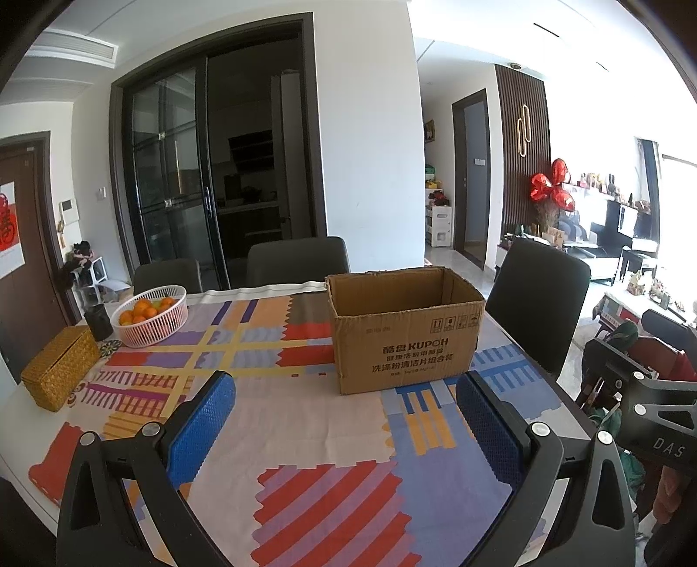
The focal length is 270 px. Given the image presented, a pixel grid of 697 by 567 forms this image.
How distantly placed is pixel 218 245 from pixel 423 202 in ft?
4.456

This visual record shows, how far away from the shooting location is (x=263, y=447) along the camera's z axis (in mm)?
327

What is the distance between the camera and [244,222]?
336.1cm

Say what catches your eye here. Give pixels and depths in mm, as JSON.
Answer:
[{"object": "cardboard box", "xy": [407, 336], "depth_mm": 373}, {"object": "white basket", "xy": [150, 321], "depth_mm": 537}]

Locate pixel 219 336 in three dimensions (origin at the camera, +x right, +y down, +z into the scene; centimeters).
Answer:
(-30.7, 9.6, 59.9)

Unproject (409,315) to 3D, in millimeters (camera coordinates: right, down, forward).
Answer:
(87, 26, 358)

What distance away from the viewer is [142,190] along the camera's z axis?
144.5 centimetres

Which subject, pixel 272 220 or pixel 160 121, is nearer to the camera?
pixel 160 121

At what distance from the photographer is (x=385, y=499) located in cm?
25.0

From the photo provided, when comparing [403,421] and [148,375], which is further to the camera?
[148,375]

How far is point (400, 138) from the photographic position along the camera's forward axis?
1.333m

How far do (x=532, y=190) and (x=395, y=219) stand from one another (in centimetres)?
179.3

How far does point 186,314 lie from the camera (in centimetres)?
67.8

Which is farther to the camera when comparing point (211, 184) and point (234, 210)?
point (234, 210)

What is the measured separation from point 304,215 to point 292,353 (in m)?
1.314

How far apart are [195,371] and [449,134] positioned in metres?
3.974

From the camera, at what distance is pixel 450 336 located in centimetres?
38.4

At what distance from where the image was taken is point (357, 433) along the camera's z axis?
0.347 meters
